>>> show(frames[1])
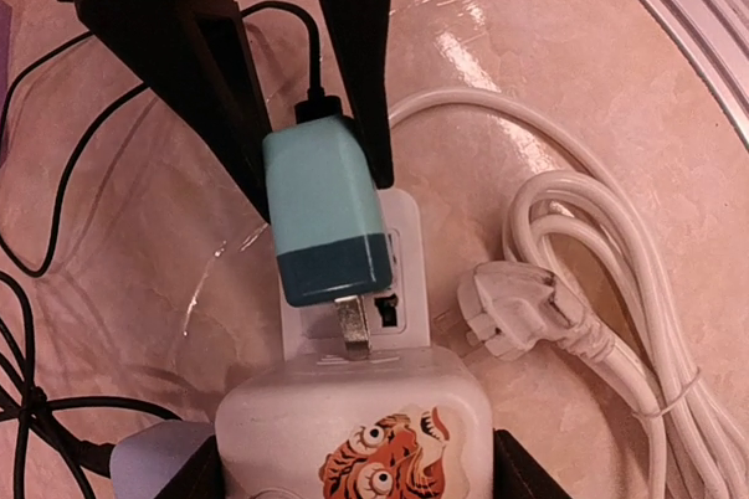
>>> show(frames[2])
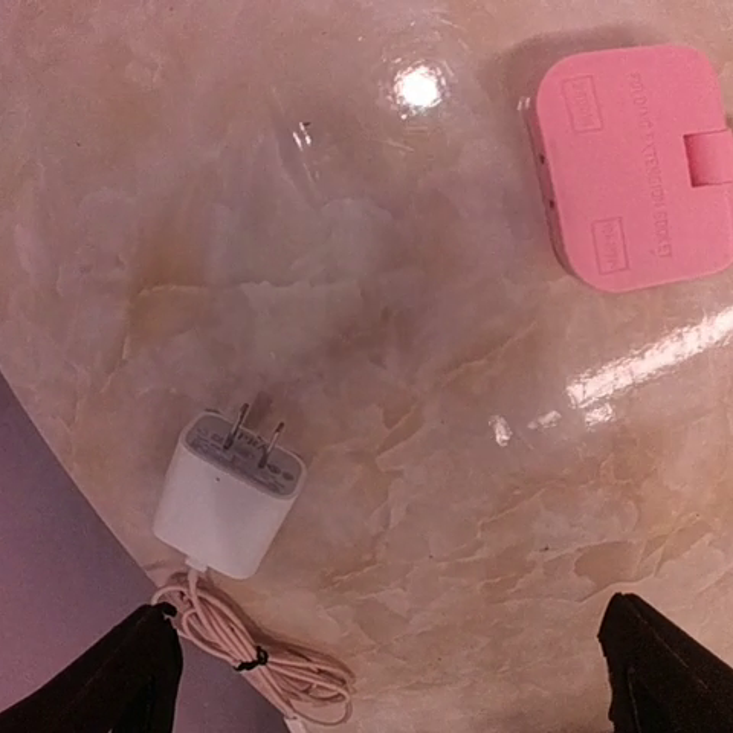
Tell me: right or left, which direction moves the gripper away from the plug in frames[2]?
right
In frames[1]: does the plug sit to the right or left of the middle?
right
